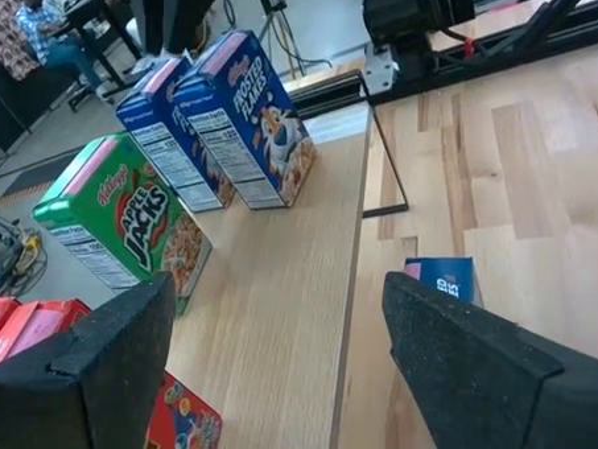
Question: Pretend the robot grabs the green cereal box seen at [110, 210] and brings it to the blue box seen at [235, 106]. Does the gripper carry it left or right in the frame?
Answer: right

Question: which way would the red cereal box seen at [186, 423] have to go, left or right, to be in the middle of the frame horizontally?
Answer: right

Question: As seen in this image, should the gripper go down or up to get clear of the red cereal box seen at [186, 423]?
Answer: up

